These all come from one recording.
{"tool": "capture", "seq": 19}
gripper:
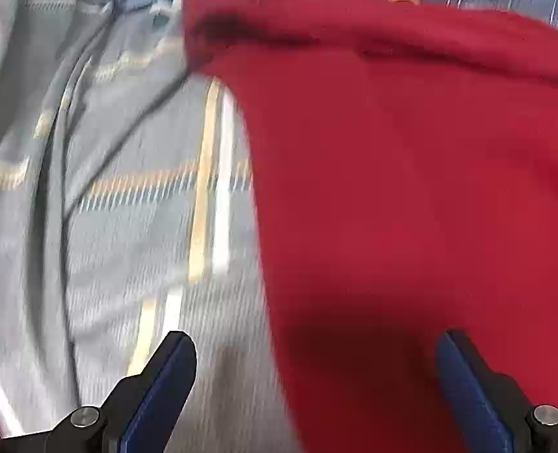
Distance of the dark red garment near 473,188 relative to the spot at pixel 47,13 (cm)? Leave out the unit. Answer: 38.7
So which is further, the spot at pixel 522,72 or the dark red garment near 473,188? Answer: spot at pixel 522,72
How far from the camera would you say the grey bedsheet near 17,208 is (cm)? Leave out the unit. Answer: 19.5
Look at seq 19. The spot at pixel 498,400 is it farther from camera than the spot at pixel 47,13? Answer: no
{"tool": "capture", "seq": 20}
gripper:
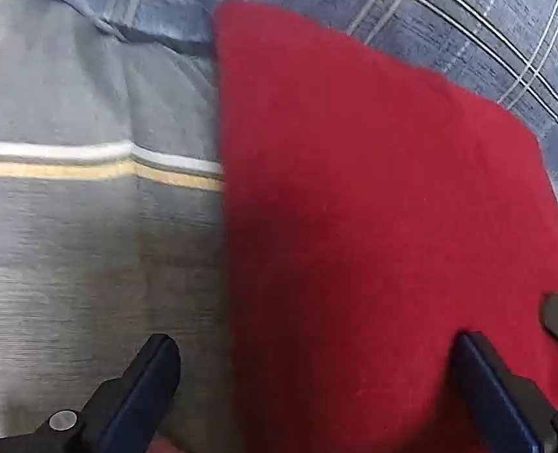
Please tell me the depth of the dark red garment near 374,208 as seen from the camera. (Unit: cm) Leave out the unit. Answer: 12.5
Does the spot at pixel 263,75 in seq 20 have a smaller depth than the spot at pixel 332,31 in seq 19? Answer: yes
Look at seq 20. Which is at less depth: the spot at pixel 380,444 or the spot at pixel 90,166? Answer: spot at pixel 380,444
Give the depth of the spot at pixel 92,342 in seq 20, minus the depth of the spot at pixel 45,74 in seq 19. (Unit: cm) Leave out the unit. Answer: -16.9
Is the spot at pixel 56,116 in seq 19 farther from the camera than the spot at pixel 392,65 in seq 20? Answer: yes
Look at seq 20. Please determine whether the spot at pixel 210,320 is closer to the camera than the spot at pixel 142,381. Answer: no
